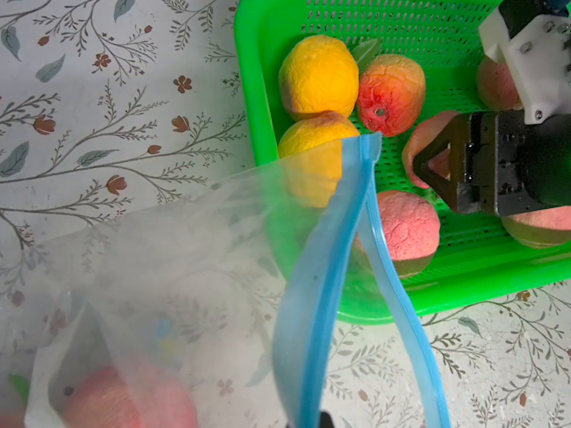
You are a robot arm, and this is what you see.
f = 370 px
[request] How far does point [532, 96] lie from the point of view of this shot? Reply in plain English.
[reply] It's about 215 millimeters away.
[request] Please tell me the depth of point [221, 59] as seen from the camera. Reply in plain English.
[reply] I'd say 378 millimeters.
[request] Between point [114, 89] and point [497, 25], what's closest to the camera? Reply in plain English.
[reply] Point [497, 25] is in front.
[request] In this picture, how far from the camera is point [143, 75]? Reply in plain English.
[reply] Depth: 356 millimeters.
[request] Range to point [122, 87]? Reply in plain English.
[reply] That's 350 millimeters.
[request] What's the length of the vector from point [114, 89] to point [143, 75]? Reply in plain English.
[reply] Best guess: 27 millimeters.
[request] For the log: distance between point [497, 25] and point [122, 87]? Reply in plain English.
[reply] ~305 millimeters
